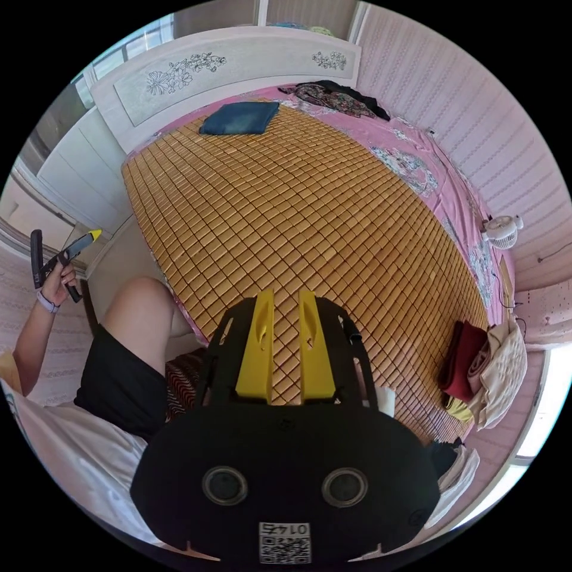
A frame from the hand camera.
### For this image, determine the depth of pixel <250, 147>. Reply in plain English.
Seen from the camera, pixel <250, 147> lies at a depth of 42.2cm.

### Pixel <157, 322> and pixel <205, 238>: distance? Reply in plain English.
Pixel <205, 238> lies at a distance from pixel <157, 322> of about 22.0cm.

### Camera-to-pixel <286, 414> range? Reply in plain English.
From the lens, pixel <286, 414> is about 4.6cm away.

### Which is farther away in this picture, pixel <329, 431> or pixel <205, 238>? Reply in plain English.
Between pixel <205, 238> and pixel <329, 431>, the one that lies farther from the camera is pixel <205, 238>.

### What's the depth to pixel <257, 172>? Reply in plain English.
Measured from the camera, pixel <257, 172> is 39.9cm away.

